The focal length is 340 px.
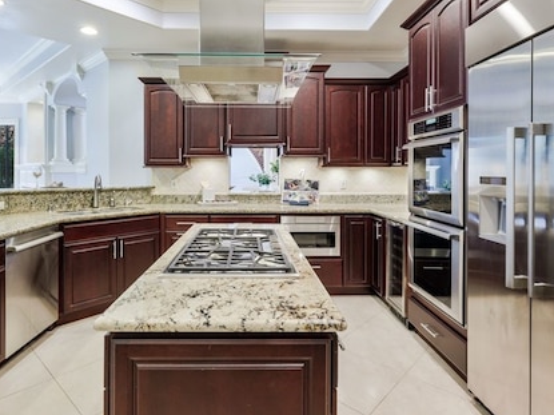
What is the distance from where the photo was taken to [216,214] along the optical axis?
3564mm

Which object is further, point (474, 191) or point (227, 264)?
point (474, 191)

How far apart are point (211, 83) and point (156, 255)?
2.29 m

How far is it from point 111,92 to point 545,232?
4278mm

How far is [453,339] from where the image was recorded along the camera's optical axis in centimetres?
239

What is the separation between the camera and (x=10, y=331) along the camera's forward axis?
7.59 feet

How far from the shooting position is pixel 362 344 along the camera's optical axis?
9.21ft

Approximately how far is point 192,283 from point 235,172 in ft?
10.1

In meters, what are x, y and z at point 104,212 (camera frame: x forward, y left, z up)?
(3.20, 1.65, -0.04)

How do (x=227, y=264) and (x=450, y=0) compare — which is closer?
(x=227, y=264)

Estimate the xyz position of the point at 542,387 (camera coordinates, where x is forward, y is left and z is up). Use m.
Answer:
(1.65, -1.14, -0.77)

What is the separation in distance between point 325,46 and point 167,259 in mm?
3289

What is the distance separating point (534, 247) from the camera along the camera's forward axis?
1.57m

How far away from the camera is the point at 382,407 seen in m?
2.12

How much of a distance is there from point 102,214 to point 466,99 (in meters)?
3.02

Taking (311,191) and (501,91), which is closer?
(501,91)

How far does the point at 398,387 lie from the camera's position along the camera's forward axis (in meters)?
2.30

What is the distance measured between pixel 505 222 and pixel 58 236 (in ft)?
10.2

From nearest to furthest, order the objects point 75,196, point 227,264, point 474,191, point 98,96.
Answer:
point 227,264, point 474,191, point 75,196, point 98,96

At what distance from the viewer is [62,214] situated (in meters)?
3.07

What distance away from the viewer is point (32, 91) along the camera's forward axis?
596 centimetres

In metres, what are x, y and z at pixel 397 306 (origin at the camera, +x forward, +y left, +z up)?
(3.25, -1.06, -0.86)

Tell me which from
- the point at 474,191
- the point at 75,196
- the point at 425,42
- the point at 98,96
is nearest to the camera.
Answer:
the point at 474,191
